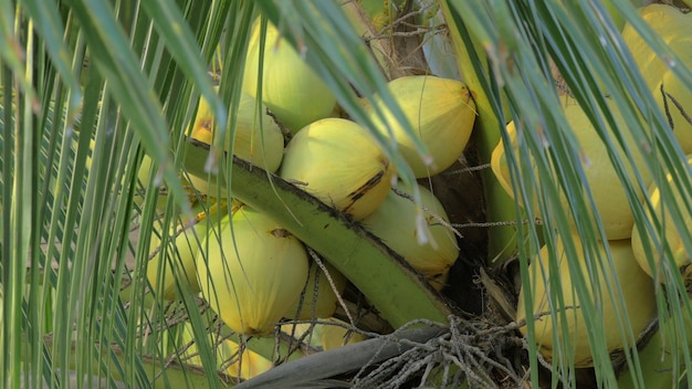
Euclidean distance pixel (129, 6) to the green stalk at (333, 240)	3.0 feet
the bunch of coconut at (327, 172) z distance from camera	8.0 feet
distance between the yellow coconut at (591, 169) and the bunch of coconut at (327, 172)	1.5 feet
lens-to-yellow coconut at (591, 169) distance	7.6 feet
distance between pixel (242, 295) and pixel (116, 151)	2.6 feet
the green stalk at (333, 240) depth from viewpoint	8.0 feet
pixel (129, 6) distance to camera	5.3 feet
